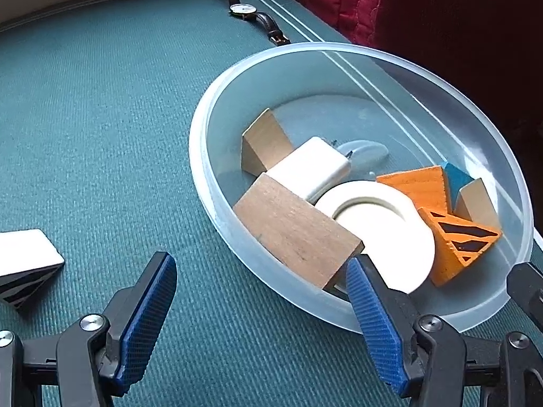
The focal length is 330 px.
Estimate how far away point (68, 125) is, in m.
0.213
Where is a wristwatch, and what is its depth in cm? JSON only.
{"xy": [251, 14], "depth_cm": 34.1}
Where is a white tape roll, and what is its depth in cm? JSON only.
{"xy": [386, 231], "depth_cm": 15.9}
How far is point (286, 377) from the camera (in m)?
0.127
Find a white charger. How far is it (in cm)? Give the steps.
Location: (316, 166)
Edge pixels: (295, 149), (327, 190)
Apparent size = sqrt((327 - 295)^2 + (190 - 149)^2) = 52 px
Real size ≈ 3.0 cm
Depth = focal length * real size / apparent size = 330 * 3.0 / 52 = 19.0 cm
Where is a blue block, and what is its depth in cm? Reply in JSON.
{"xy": [454, 177], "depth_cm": 19.3}
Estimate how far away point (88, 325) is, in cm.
7.1
